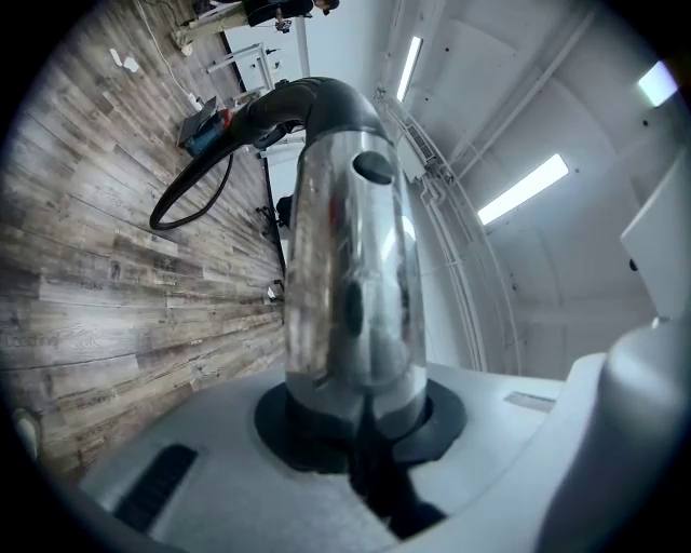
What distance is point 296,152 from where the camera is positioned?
3008 mm

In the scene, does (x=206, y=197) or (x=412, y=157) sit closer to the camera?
(x=206, y=197)

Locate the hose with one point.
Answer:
[190, 205]

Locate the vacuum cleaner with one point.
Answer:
(205, 125)

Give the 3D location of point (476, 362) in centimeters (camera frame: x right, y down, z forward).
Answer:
(218.0, 153.1, 218.6)

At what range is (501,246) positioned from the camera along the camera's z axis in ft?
6.861

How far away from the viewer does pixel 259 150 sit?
266.3 centimetres

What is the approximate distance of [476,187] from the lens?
2081mm

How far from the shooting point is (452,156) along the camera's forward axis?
2135mm

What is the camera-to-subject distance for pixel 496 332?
90.10 inches

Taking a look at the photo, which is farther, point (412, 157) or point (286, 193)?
point (286, 193)

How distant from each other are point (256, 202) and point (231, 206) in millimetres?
879

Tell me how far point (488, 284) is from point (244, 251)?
12.071 ft

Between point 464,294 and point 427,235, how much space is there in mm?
1272

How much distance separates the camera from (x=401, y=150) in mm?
2729

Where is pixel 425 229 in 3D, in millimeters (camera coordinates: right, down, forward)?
(1461, -855, 2926)

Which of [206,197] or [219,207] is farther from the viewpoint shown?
[219,207]

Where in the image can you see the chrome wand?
(351, 250)

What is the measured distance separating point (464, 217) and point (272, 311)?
10.752ft

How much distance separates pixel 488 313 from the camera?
239.9 centimetres
